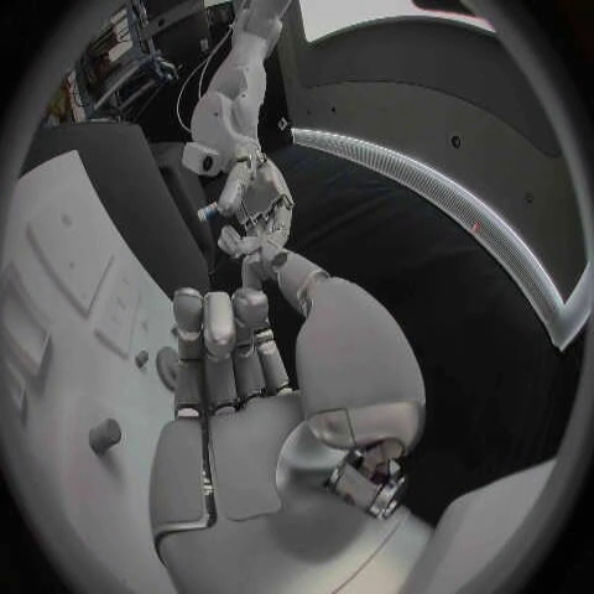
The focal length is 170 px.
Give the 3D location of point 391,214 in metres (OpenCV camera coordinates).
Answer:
(0.747, -0.492, 1.064)

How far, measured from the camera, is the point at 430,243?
86.0 centimetres

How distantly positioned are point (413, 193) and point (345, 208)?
66.5cm

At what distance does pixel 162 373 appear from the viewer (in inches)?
7.45

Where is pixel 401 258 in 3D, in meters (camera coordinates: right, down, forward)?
(0.666, -0.187, 0.877)

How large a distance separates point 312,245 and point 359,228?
1.161 feet

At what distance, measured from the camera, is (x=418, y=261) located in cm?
82.7

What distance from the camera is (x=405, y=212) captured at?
1.04m

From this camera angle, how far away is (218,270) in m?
1.16

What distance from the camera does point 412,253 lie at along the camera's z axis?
2.847 ft

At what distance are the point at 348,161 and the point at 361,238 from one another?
45.68 inches

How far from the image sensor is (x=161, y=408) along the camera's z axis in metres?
0.16

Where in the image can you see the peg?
(105,433)

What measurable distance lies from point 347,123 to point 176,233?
1.96 metres

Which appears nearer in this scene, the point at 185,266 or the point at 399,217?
the point at 185,266

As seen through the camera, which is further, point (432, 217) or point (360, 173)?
point (360, 173)

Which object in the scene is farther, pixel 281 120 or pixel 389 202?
pixel 281 120

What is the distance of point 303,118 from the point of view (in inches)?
78.55
